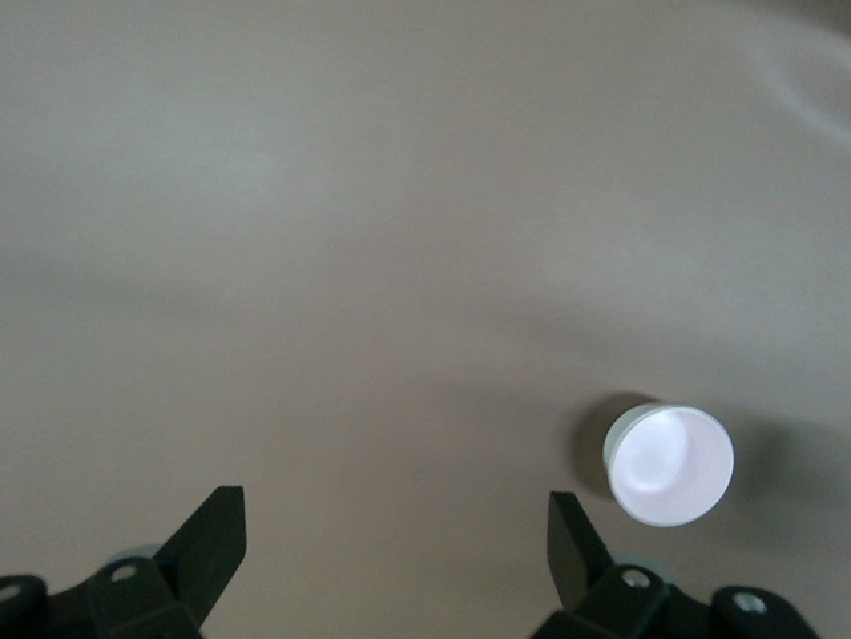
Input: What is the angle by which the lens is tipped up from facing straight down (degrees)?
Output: 8 degrees
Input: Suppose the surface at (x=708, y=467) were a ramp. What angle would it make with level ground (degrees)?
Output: 41 degrees
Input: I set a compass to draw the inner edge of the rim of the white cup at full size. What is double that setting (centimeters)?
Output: 11.2 cm
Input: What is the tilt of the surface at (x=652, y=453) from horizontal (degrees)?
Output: 5 degrees
